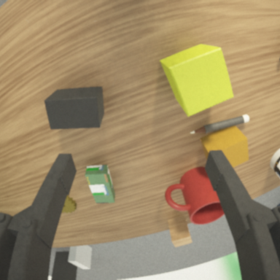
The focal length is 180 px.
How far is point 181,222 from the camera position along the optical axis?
371 mm

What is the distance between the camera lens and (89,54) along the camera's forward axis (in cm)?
19.4

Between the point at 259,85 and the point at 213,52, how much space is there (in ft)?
0.446

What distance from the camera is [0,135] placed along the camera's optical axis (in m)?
0.242

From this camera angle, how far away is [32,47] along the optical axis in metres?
0.179

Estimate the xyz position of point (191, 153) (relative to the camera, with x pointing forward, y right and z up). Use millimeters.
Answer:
(283, 84, -22)

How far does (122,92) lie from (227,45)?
0.153m

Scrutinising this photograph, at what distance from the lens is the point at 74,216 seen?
36.4cm

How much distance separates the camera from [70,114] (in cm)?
18.8

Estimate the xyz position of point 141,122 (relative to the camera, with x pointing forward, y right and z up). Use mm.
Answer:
(248, 3, 25)

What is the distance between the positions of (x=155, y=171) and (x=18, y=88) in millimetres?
254

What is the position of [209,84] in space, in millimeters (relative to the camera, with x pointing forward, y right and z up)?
(164, 69, 56)

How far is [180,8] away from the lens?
0.167 m

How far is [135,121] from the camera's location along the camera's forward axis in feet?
0.808

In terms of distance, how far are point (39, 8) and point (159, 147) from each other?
10.28 inches

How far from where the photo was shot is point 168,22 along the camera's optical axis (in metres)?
0.177

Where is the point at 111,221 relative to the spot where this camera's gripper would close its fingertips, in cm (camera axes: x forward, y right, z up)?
(27.9, -6.8, -17.4)

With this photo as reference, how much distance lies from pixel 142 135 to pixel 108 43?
136 millimetres

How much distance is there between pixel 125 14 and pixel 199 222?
32.3 centimetres
